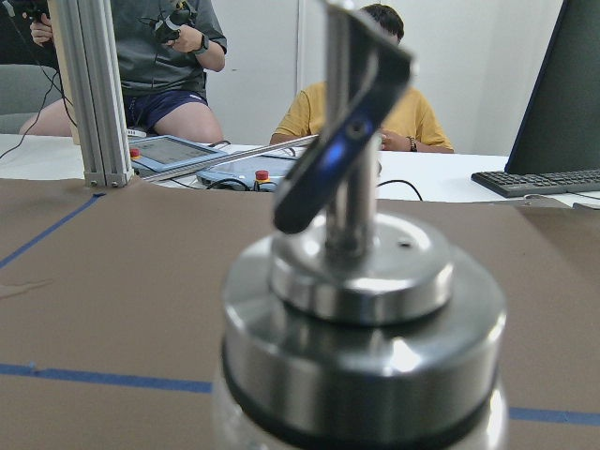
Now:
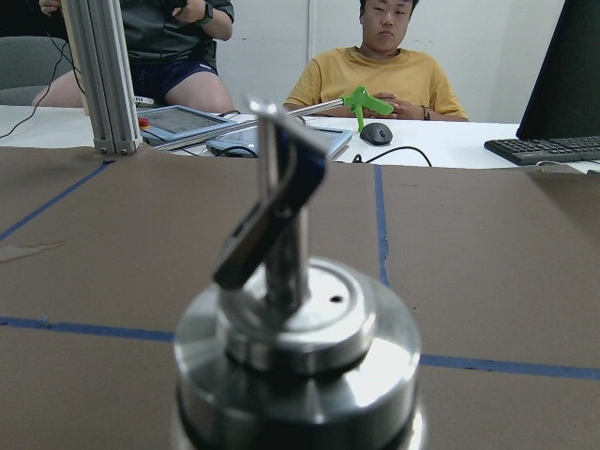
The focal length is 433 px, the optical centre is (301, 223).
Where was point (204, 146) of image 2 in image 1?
[195, 177]
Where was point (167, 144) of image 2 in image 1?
[157, 175]
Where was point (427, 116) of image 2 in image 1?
[414, 147]
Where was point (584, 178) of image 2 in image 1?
[571, 212]
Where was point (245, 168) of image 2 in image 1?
[238, 200]
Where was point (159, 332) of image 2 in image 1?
[154, 378]
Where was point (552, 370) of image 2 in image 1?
[556, 416]
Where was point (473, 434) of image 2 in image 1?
out of view
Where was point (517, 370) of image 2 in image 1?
[522, 416]
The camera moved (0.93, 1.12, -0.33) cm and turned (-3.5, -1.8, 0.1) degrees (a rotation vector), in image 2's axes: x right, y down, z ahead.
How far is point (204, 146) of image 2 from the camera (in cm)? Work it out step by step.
Same point in image 1: (195, 177)
Lens distortion: small
Without the rotation = (195, 177) rotated by (3.5, 1.8, -0.1) degrees = (208, 151)
Shift in y = 151 - 146 = 5 px, too small to triangulate
Estimated depth ≈ 98.6 cm
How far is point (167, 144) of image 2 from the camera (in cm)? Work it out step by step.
Same point in image 1: (157, 175)
Lens distortion: small
Without the rotation = (157, 175) rotated by (3.5, 1.8, -0.1) degrees = (171, 149)
Shift in y = 149 - 144 = 5 px, too small to triangulate
Estimated depth ≈ 95.8 cm
